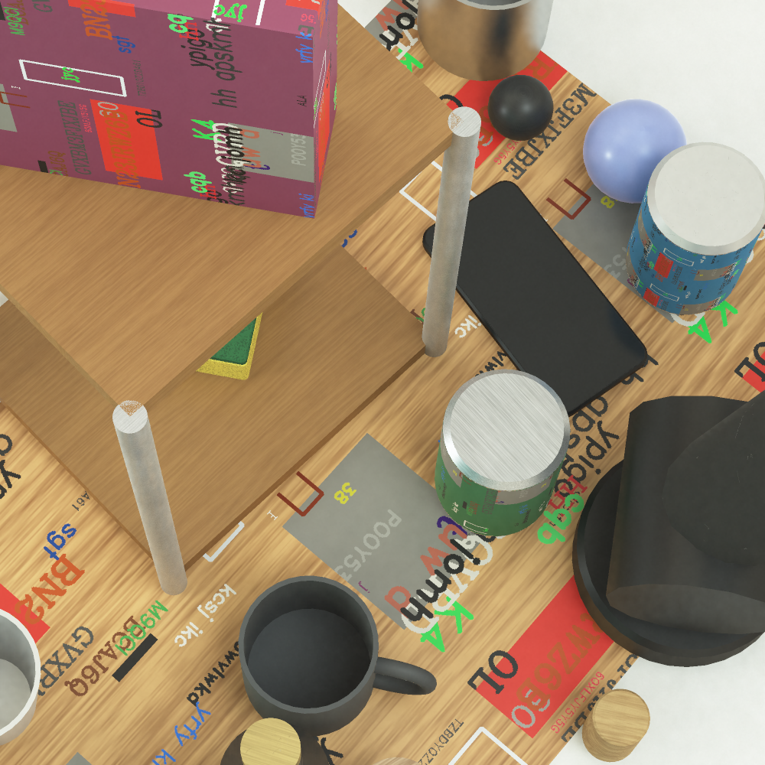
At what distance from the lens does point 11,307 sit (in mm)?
1415

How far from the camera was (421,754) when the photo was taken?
134.6 cm

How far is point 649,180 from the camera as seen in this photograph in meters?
1.355

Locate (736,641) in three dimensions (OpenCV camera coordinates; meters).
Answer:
(0.211, 0.154, 1.338)

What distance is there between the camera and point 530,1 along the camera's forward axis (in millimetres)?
1403

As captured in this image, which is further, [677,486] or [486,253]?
[486,253]

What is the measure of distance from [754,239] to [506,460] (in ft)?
0.687

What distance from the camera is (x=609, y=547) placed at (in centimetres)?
135.5

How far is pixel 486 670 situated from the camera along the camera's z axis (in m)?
1.364

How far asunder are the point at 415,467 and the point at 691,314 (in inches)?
8.04

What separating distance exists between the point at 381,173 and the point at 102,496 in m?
0.362

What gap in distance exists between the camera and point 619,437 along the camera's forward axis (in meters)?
1.414

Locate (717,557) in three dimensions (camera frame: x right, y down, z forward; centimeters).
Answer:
(18.4, 9.6, 123.0)

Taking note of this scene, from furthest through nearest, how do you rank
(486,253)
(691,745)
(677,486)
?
(486,253) > (691,745) > (677,486)

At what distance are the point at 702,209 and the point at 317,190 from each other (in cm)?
33.9

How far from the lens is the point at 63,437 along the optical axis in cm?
138.9
